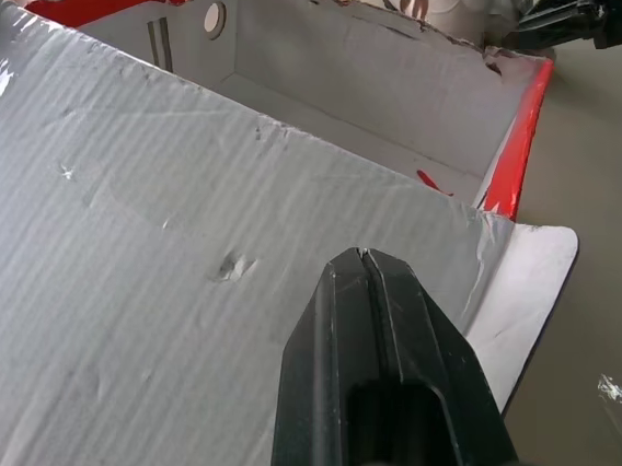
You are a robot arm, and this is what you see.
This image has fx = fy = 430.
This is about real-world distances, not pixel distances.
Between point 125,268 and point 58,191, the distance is 33 mm.
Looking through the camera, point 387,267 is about 94 mm away.
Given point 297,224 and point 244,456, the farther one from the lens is point 297,224.
